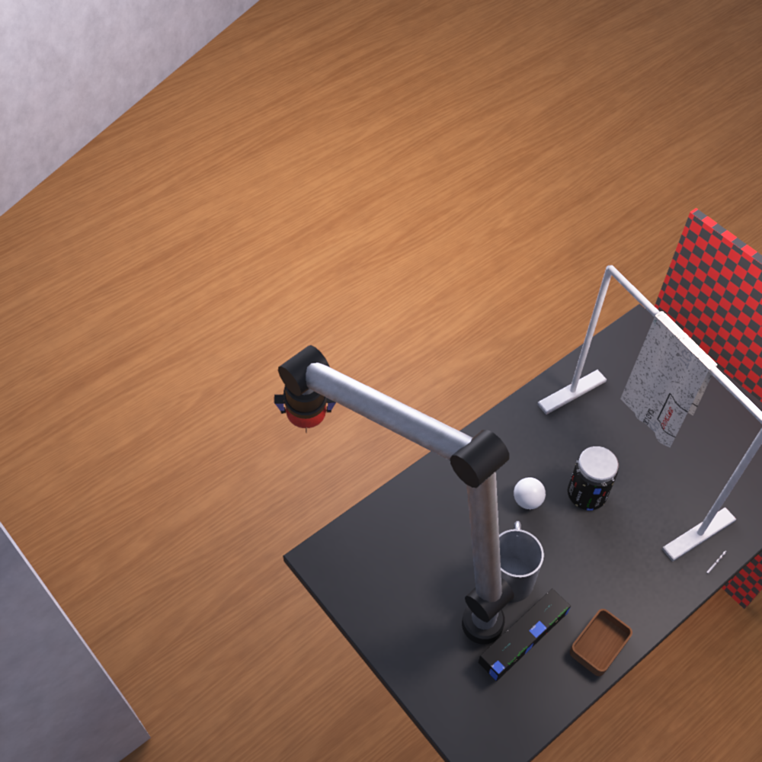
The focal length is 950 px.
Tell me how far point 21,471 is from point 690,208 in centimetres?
251.1

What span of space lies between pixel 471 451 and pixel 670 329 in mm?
500

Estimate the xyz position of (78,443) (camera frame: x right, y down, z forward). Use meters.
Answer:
(-0.935, 0.192, 2.924)

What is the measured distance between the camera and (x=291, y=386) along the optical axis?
58.95 inches

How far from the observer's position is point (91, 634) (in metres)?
2.575

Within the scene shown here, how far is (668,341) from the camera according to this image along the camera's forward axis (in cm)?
160.9

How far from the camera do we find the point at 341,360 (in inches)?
122.54

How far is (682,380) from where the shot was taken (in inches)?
63.85

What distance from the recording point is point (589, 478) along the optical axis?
175.2 cm

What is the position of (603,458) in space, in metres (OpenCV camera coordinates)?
(0.415, 0.144, 1.768)

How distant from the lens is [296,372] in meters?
1.468

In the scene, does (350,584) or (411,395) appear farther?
(411,395)

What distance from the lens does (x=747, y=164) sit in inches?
144.45

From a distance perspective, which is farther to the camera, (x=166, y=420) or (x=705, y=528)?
(x=166, y=420)

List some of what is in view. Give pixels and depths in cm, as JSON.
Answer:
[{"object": "mug", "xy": [520, 561], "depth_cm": 177.6}, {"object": "ball", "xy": [529, 493], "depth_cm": 179.9}]

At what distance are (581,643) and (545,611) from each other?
0.088m

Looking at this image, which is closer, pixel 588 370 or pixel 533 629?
pixel 533 629

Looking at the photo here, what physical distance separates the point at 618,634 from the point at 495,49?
119.32 inches
